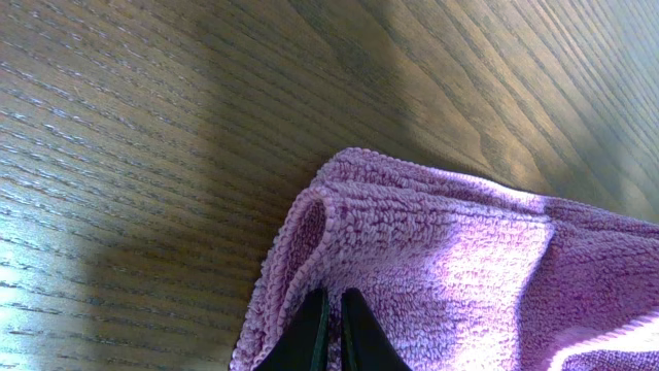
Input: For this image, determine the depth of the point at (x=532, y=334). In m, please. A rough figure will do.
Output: ~0.15 m.
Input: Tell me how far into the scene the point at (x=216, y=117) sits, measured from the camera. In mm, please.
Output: ~94 mm.
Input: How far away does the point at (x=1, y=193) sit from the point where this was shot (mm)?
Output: ~72 mm.
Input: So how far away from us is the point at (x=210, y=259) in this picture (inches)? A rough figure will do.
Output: ~4 in.
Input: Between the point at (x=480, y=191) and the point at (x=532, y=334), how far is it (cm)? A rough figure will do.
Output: ~7 cm.
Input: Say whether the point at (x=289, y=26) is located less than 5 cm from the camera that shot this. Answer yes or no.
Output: No.
